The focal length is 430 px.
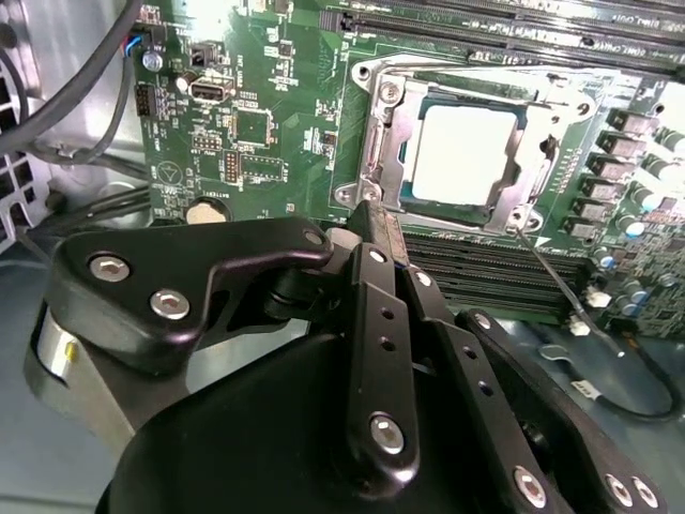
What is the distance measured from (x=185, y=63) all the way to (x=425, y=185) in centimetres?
11.6

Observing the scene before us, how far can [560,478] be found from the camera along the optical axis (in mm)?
87

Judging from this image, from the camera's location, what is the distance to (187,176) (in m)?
0.206

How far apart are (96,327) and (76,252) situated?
1.4 cm

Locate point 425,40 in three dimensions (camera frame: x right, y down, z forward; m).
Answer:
(0.033, -0.084, 0.166)

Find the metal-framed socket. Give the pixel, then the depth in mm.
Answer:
(375, 140), 187 mm

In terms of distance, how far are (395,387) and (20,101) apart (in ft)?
0.739

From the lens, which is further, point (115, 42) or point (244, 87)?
point (244, 87)

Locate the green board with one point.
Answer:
(258, 119)

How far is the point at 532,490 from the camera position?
65 mm

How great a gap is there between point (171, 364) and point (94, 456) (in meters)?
0.114

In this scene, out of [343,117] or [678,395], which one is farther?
[678,395]

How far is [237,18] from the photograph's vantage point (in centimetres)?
16.7

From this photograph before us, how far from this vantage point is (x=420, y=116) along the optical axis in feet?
0.586

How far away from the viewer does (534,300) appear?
23.4 cm

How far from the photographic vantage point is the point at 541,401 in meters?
0.100

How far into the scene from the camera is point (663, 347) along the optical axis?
0.798ft

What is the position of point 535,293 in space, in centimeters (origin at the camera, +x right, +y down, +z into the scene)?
(10.7, 2.2, 23.1)

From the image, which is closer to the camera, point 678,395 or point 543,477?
point 543,477
